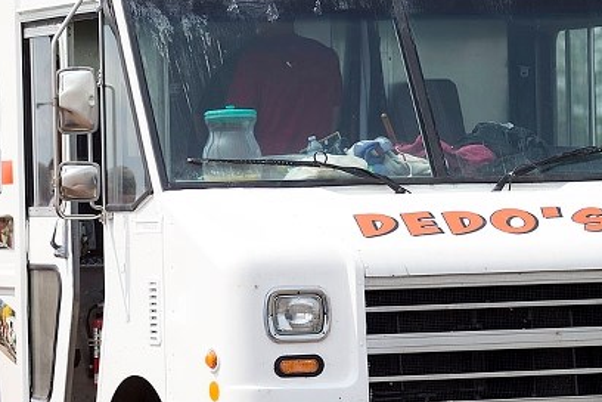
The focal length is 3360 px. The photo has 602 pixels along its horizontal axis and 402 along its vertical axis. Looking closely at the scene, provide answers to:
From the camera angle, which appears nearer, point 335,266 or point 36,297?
point 335,266

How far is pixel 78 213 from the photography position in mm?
13814

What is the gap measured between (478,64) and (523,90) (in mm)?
223

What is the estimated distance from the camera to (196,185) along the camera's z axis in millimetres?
12875

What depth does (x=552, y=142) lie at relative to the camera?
13738 mm

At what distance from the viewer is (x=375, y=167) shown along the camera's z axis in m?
13.3

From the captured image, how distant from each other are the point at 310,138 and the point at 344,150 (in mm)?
148

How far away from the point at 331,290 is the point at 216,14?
171 cm

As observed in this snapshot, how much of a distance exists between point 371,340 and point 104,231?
1.76m

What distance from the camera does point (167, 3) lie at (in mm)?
13388

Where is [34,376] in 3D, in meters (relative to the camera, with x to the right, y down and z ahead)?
(-1.15, 0.75, 14.42)

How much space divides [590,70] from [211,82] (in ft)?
5.82

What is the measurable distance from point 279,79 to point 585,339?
167 cm

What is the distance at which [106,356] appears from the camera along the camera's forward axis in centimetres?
1356

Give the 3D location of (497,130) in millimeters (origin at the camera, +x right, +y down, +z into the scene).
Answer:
(801, -285, 13684)

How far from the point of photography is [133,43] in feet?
43.3

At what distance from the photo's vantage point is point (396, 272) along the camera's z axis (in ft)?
40.3

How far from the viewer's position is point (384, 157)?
43.7 ft

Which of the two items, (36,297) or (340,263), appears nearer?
(340,263)

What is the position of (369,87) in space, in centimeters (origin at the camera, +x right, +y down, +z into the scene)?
(28, -46, 1355)
